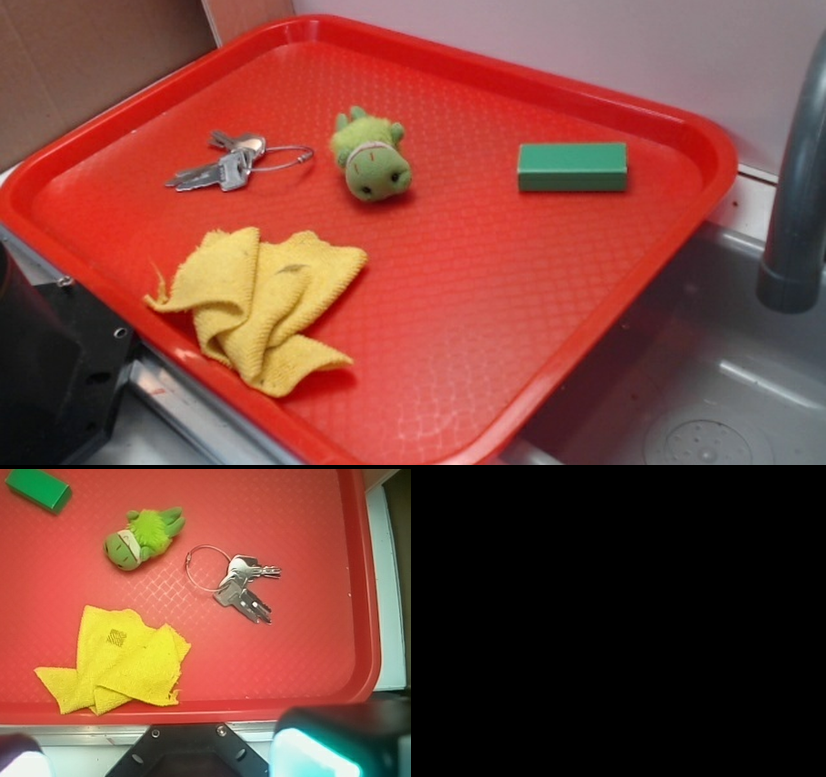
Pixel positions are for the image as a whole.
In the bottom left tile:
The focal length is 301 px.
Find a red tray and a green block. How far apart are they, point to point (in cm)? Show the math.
Red tray: at (163, 710), depth: about 26.3 cm
Green block: at (36, 486), depth: about 27.8 cm
Gap in the image plane: about 24.2 cm
Depth gap = 27.8 - 26.3 = 1.5 cm
Straight-line distance = sqrt(gap in the image plane^2 + depth gap^2) = sqrt(24.2^2 + 1.5^2) = 24.2 cm
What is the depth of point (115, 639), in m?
0.268
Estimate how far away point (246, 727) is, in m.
0.278
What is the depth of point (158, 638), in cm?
26.6
